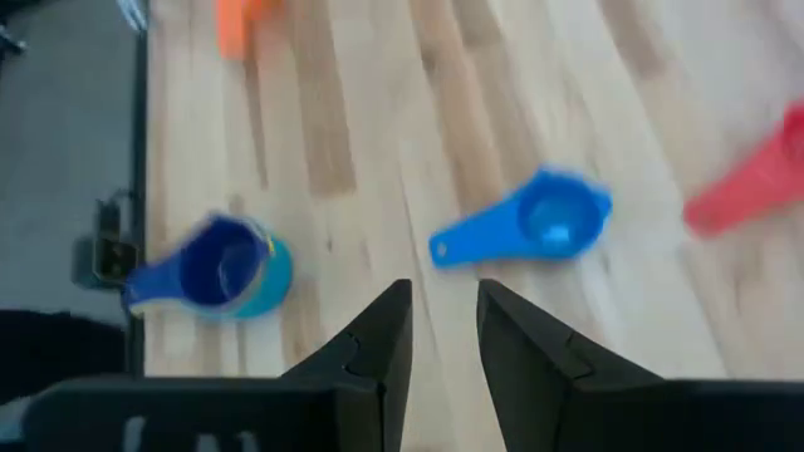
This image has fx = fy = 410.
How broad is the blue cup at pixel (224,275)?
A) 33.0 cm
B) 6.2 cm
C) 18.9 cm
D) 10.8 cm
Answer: D
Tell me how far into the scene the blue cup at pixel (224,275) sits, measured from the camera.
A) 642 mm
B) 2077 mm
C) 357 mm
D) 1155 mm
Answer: C
